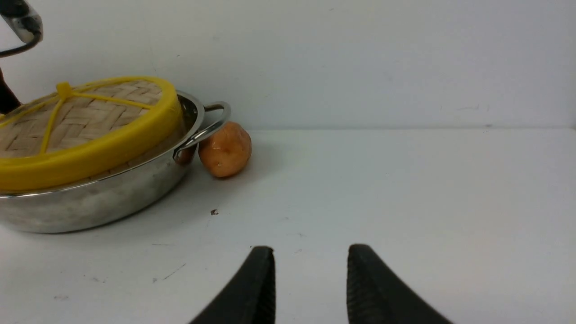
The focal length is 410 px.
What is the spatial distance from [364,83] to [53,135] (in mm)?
351

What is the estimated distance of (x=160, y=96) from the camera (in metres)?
0.441

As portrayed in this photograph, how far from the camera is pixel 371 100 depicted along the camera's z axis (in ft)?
1.745

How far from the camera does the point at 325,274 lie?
1.086 ft

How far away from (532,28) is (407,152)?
0.191 m

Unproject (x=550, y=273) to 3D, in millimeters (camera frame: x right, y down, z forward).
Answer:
(193, 79, 311)

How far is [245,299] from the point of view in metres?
0.085

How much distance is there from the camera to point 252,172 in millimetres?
472

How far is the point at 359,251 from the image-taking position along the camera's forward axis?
0.111 meters

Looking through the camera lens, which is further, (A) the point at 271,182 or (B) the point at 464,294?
(A) the point at 271,182

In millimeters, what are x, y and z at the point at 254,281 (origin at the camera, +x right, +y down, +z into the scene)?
(-10, 25, 92)

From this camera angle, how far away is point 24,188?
348mm

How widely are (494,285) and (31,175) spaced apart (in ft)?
1.245

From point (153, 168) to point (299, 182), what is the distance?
0.151m

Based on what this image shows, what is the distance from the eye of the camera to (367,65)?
0.507 m

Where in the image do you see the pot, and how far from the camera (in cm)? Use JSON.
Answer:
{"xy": [89, 207], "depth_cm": 36.8}

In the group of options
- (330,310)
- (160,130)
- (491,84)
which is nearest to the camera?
(330,310)

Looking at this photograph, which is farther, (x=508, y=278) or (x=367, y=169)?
(x=367, y=169)
